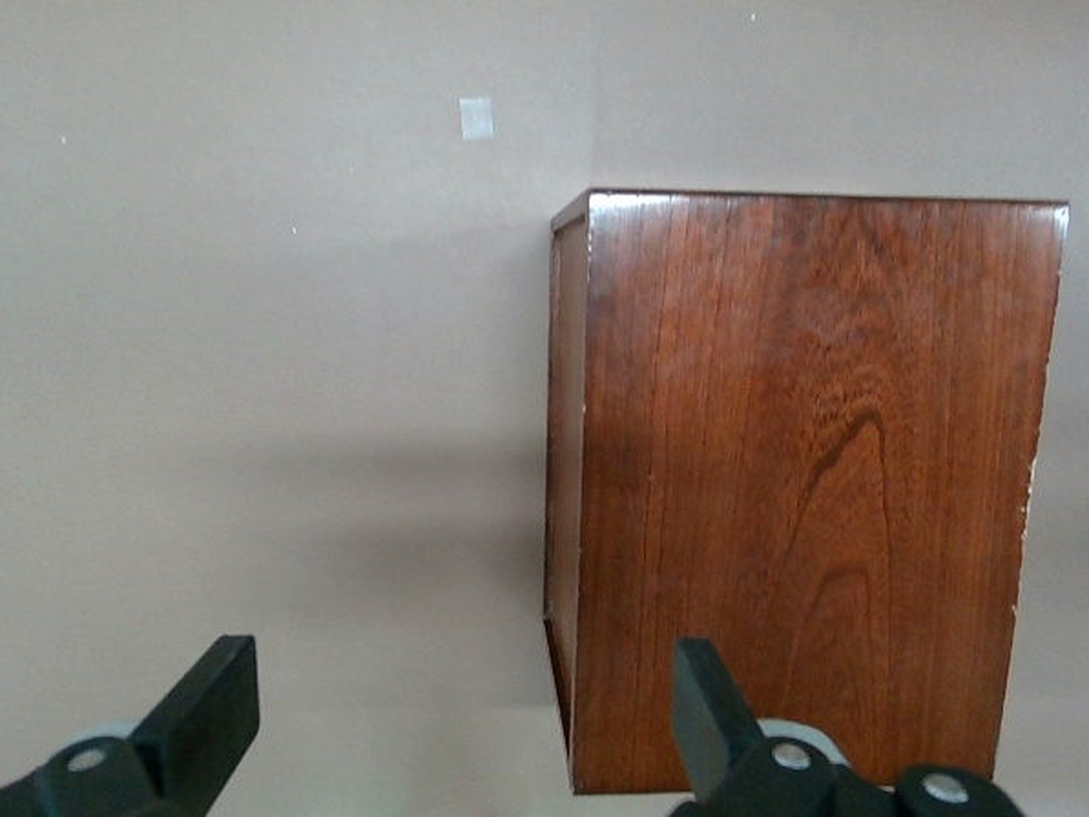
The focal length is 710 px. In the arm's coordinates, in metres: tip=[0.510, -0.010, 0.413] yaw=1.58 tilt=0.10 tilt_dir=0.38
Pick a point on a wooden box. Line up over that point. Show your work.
Wooden box: pixel (799, 380)
Going straight down, the gripper lands at: (479, 371)
Error right in the image ≈ 0.172 m
Error up in the image ≈ 0.024 m
Image right, in the arm's axes = (cos(yaw), sin(yaw)) = (cos(1.58), sin(1.58)) = (-0.009, 1.000)
Image up, in the arm's axes = (-sin(yaw), cos(yaw)) = (-1.000, -0.009)
Move = error right · image right + error up · image up = 0.172 · (-0.009, 1.000) + 0.024 · (-1.000, -0.009) = (-0.026, 0.172) m
New position = tip + move = (0.510, -0.010) + (-0.026, 0.172) = (0.484, 0.162) m
Length of the move = √((-0.026)² + 0.172²) = 0.174 m
Lined up already (within 0.02 m)? 0.174 ≥ 0.02, so no
